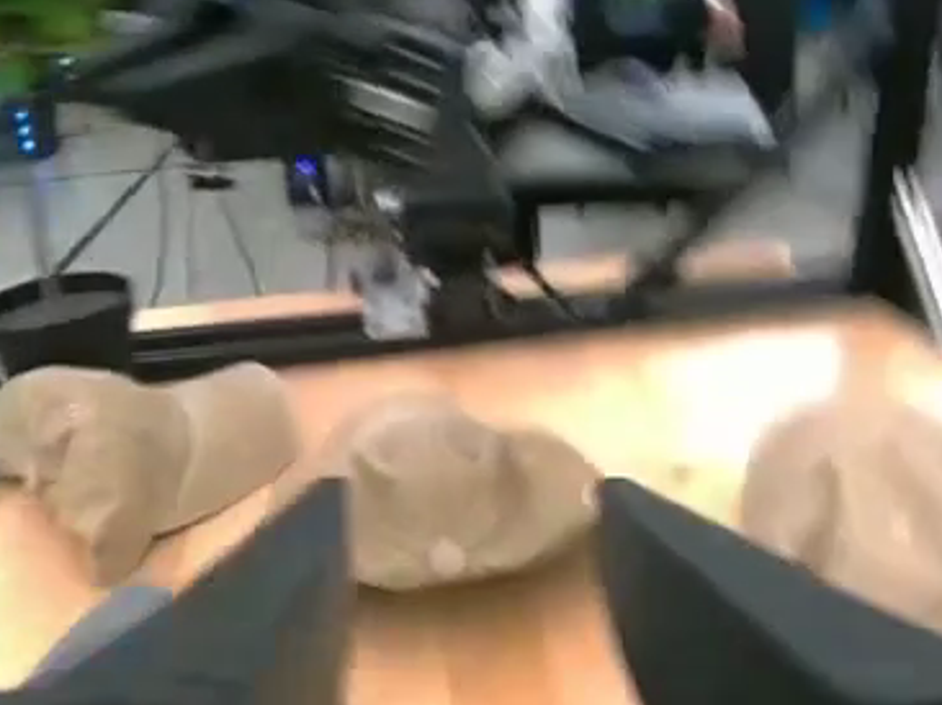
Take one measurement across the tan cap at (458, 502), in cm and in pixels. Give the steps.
Physical span ≈ 9.3 cm
Edge pixels: (443, 398), (471, 581)
Span in pixels = √((471 - 443)² + (581 - 398)²) = 185 px
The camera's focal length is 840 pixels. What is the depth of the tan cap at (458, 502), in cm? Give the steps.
Distance from the camera = focal length × physical span / span in pixels = 840 × 9.3 / 185 = 42.2 cm
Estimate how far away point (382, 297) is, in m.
0.805
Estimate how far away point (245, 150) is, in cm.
31.4
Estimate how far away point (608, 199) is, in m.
0.999
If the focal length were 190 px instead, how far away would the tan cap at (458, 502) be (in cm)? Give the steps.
Distance from the camera = focal length × physical span / span in pixels = 190 × 9.3 / 185 = 9.6 cm
